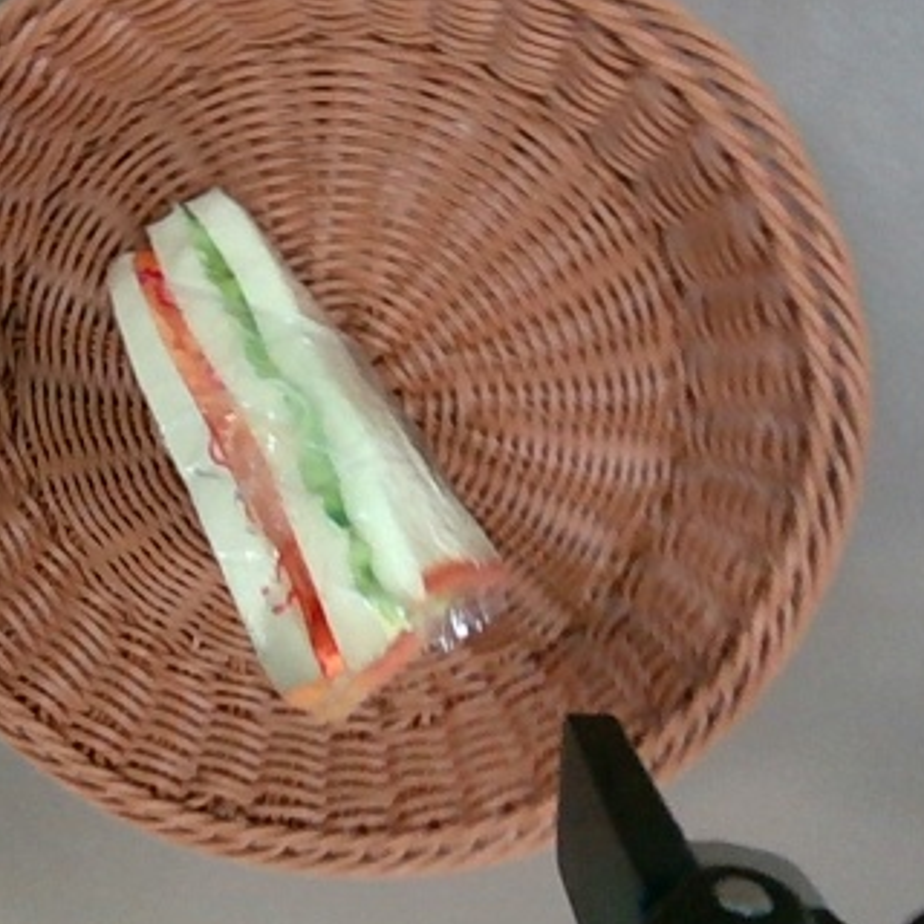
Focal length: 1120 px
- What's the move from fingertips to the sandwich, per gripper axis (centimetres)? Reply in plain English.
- You'd move 0.6 cm right, 1.2 cm up and 11.5 cm forward.
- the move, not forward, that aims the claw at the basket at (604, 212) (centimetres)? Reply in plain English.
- Just 9.7 cm right and 7.0 cm up.
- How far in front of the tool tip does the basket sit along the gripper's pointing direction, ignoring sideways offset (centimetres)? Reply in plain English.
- Around 18.4 cm to go.
